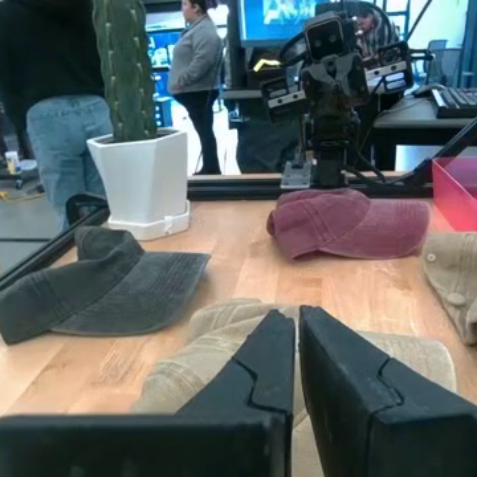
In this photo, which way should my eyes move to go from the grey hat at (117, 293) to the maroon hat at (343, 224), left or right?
Right.
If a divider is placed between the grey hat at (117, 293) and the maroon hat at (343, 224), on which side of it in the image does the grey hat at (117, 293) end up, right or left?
Left.
